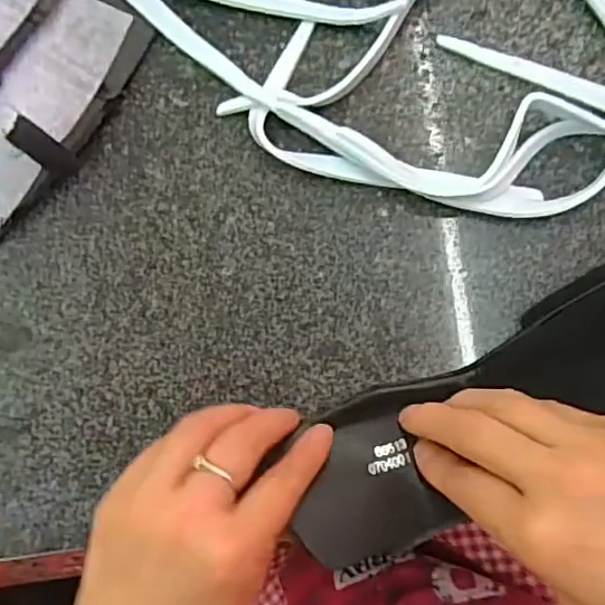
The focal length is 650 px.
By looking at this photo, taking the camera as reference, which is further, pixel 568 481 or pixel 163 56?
pixel 163 56

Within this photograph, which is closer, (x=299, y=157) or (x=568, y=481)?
(x=568, y=481)

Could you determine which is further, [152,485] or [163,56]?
[163,56]

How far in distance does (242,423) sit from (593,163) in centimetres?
20.9

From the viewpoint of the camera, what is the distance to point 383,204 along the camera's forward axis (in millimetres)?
324

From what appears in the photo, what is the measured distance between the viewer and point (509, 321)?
308 millimetres

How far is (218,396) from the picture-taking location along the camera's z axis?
319 millimetres

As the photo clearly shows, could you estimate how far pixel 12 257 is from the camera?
338 millimetres

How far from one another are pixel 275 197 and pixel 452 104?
0.100m

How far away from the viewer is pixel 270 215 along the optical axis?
32.9cm

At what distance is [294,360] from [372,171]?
0.323 ft

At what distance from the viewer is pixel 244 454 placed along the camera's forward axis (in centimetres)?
26.4

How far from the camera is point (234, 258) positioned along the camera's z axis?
328 millimetres

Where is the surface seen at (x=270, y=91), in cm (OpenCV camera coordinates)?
(-1.6, -10.4, 33.1)

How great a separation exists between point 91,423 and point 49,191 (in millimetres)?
120

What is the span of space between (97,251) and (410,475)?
190mm

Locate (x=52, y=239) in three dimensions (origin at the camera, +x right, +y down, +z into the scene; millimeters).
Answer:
(-127, -31, 339)

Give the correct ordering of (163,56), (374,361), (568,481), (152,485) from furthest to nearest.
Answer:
(163,56)
(374,361)
(152,485)
(568,481)

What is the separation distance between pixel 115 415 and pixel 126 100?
16.1 cm

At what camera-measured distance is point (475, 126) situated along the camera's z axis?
1.068 feet

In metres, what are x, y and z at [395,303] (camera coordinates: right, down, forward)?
(0.046, 0.001, 0.317)

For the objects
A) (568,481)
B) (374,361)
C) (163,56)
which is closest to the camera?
(568,481)

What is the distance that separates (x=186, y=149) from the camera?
338 millimetres
